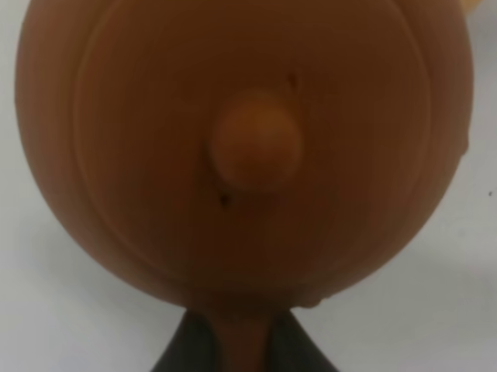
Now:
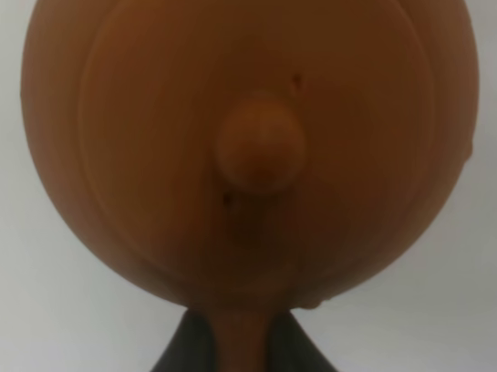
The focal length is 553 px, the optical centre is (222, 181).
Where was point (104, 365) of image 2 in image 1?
out of view
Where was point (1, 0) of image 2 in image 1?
out of view
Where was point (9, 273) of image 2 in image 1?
out of view
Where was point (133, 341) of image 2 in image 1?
out of view
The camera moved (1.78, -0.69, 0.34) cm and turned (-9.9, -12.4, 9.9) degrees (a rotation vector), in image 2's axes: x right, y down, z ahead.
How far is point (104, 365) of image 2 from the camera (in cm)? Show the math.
In image 1: out of view, so can't triangulate
Estimated depth ~ 26.1 cm
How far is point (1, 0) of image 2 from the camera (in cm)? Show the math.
In image 1: out of view, so can't triangulate
Estimated depth ~ 21.8 cm
